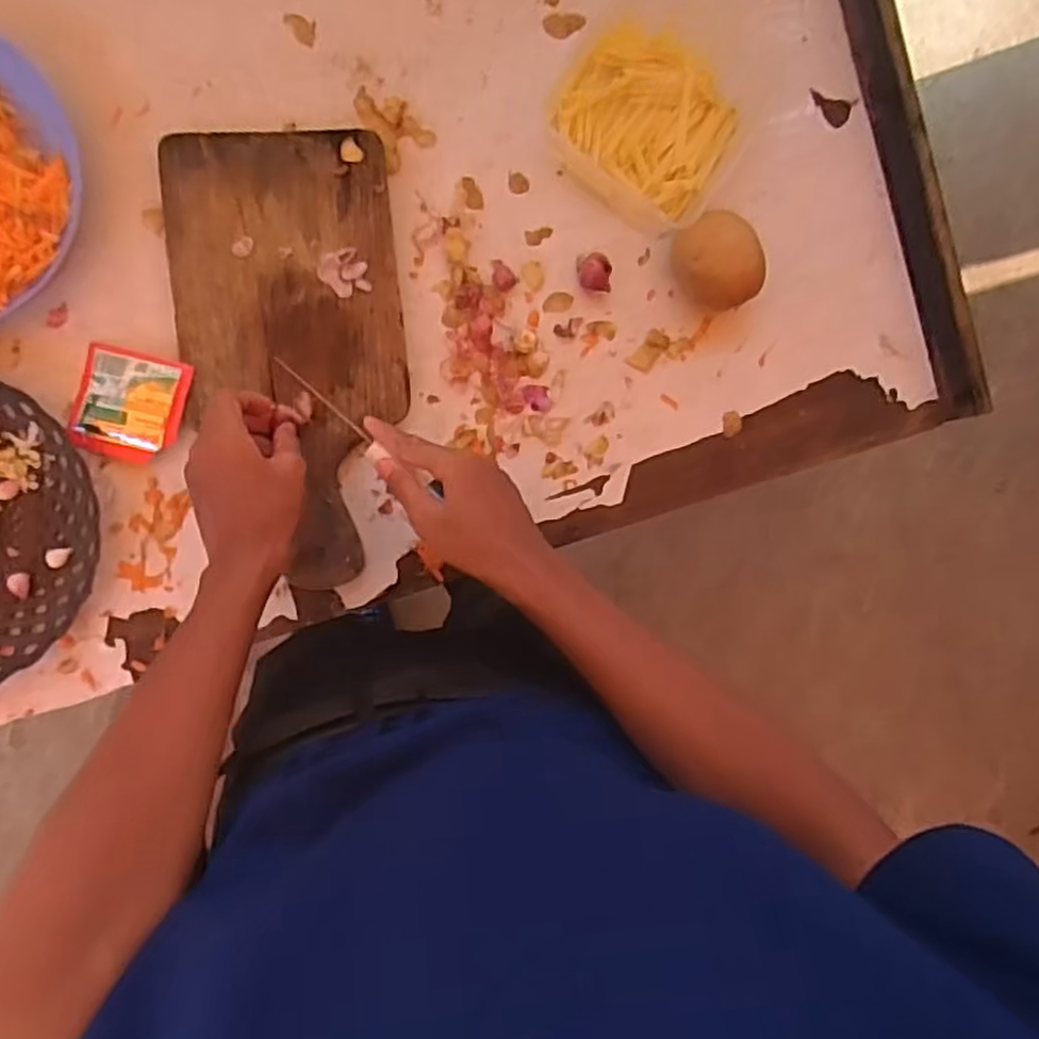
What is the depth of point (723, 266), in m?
0.62
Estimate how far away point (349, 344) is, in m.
0.58
